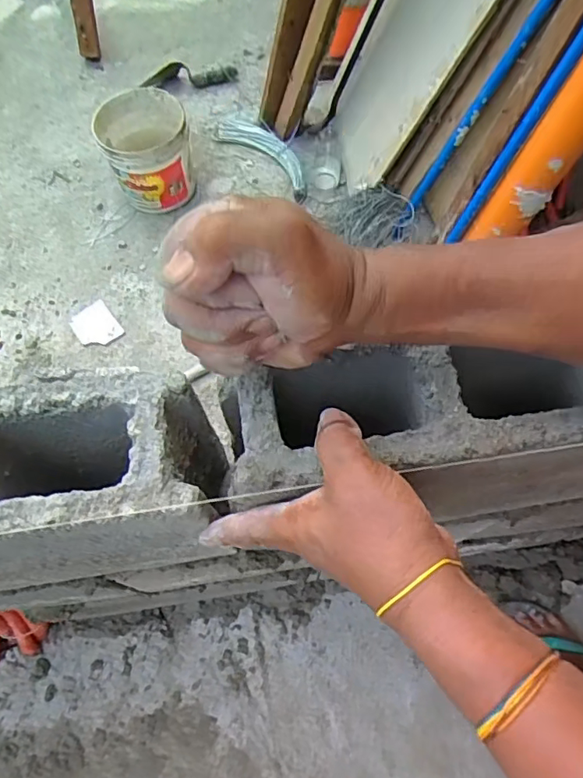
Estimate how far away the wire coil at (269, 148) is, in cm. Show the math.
Opposite edges: (217, 123), (305, 188)
True span ≈ 27.6 cm
Span in pixels = √((305 - 217)² + (188 - 123)²) = 109 px
Focal length ≈ 540 px
Depth = focal length · true span / span in pixels = 540 · 27.6 / 109 = 136.7 cm
